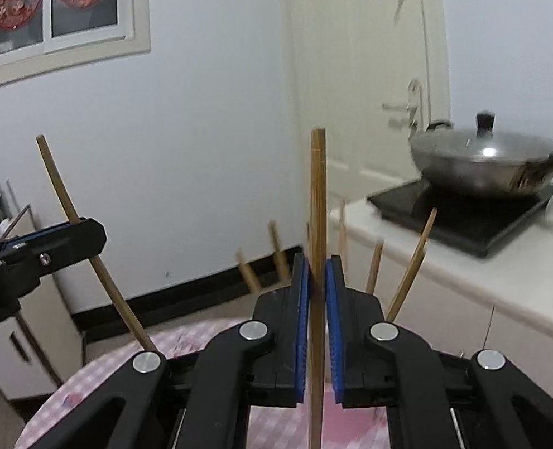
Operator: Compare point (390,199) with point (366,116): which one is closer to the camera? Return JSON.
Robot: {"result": "point (390,199)"}
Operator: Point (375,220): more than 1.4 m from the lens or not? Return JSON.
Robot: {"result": false}
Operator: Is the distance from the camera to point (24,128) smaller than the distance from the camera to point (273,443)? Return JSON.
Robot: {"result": false}
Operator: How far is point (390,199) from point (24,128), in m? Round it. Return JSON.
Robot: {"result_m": 1.54}
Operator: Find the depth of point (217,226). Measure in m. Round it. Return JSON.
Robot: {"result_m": 1.78}
